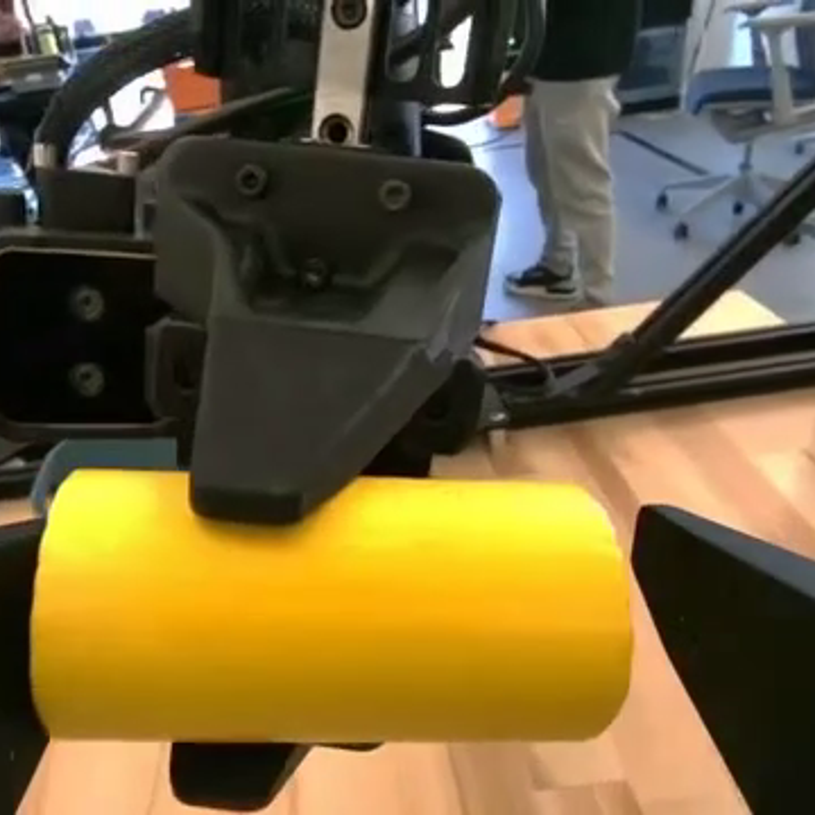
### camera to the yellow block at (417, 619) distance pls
~7 centimeters

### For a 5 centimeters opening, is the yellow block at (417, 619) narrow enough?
yes

